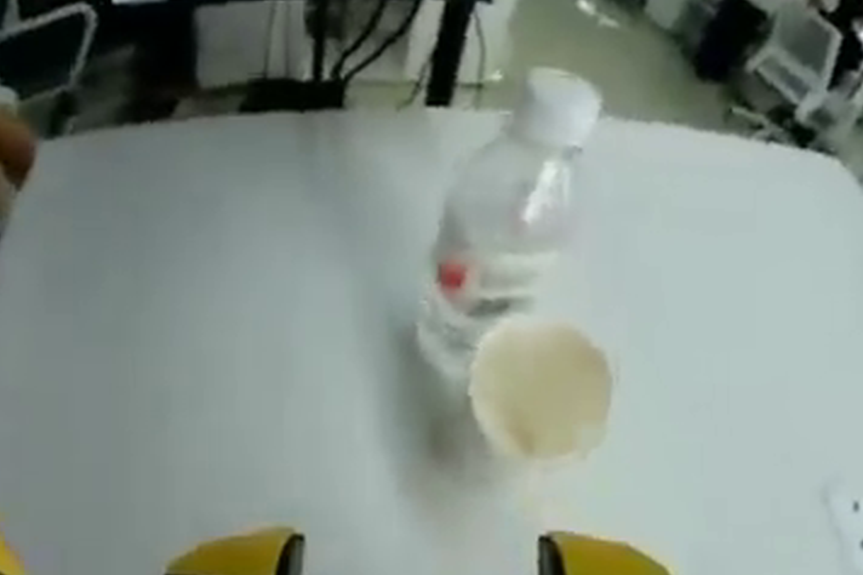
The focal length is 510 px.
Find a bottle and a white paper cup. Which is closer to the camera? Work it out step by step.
Bottle: at (510, 209), depth ≈ 20.1 cm
White paper cup: at (541, 384), depth ≈ 22.1 cm
Depths: 20.1 < 22.1
Closer to the camera: bottle
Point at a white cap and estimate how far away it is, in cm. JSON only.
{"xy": [558, 110], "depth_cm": 17.3}
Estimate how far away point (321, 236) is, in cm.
34.9
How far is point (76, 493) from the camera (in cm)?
21.2
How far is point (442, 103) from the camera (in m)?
0.608
